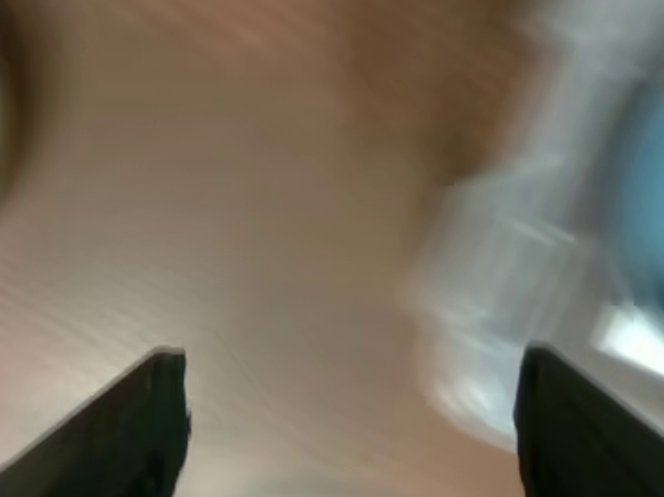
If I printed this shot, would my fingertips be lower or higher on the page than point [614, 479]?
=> higher
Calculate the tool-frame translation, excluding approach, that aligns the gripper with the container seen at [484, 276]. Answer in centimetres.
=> 8.4 to the right and 13.5 down
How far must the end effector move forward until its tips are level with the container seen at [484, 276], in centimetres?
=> 21.0
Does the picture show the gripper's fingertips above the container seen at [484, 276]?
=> no
